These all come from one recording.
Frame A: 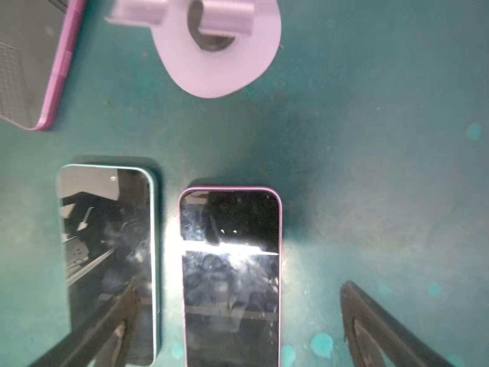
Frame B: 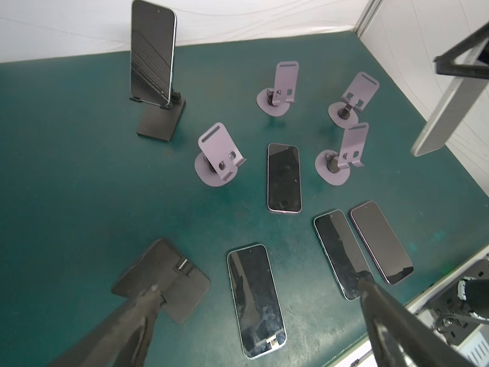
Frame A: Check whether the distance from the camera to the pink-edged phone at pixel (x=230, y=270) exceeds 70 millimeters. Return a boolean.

true

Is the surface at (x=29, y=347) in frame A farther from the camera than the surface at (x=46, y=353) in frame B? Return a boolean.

false

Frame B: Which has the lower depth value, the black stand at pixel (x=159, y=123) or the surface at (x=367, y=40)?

the black stand at pixel (x=159, y=123)

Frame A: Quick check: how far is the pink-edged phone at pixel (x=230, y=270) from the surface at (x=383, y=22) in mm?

183 millimeters

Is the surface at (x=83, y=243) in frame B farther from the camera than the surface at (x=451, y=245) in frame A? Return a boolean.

true

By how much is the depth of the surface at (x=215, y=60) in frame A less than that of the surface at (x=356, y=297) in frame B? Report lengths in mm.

224 millimeters

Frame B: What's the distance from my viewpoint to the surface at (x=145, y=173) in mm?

409 millimeters

